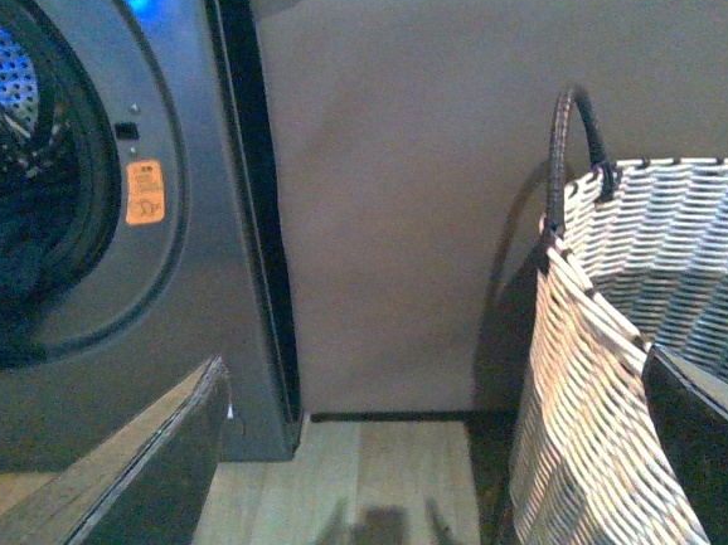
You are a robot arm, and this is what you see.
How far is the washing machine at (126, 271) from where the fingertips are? 17.0 inches
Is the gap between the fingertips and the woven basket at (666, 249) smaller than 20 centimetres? nope
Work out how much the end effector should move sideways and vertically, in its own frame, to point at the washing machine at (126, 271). left: 9.6 inches, down: 6.9 inches
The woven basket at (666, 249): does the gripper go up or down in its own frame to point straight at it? down
